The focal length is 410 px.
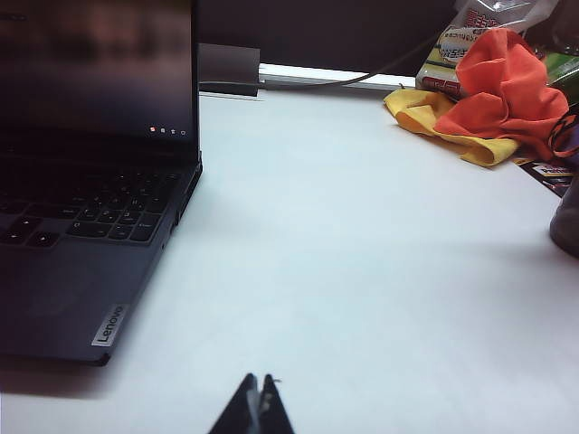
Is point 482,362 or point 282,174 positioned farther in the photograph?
point 282,174

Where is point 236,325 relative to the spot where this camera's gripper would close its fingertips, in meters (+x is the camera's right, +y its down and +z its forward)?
(-0.030, 0.036, 0.180)

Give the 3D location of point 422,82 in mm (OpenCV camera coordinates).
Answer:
(209, -218, 677)

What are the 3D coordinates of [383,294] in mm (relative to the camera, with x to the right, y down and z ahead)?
(68, 60, 315)

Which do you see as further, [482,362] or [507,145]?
[507,145]

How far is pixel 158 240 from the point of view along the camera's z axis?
0.309 m

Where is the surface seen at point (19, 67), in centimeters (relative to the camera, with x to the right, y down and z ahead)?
(-25.1, -13.5, 37.5)

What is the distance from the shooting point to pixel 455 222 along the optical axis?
1.359 ft

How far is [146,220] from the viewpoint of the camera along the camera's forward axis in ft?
1.077

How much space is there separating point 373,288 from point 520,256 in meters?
0.157

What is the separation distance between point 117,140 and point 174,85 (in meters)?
0.082

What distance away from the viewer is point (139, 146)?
0.408 metres

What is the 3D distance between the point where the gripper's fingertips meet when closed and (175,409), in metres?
0.155

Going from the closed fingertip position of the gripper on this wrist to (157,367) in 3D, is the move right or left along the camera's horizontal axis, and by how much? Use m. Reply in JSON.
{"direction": "left", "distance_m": 0.072}

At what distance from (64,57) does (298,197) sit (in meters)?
0.250

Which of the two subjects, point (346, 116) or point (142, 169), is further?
point (346, 116)

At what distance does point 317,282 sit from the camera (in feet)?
1.047

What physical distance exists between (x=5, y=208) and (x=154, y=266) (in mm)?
133

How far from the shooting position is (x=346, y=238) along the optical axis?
37.2 cm

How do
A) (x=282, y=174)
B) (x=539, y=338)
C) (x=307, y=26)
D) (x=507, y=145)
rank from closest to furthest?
(x=539, y=338), (x=282, y=174), (x=507, y=145), (x=307, y=26)

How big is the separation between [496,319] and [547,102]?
38.7 cm

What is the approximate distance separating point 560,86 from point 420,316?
0.466 meters

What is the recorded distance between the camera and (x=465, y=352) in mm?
278

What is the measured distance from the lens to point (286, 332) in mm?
275

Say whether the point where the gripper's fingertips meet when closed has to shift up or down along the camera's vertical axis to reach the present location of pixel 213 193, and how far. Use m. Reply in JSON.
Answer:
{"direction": "up", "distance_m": 0.060}

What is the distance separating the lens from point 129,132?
1.316 ft

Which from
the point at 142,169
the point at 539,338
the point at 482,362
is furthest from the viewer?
the point at 142,169
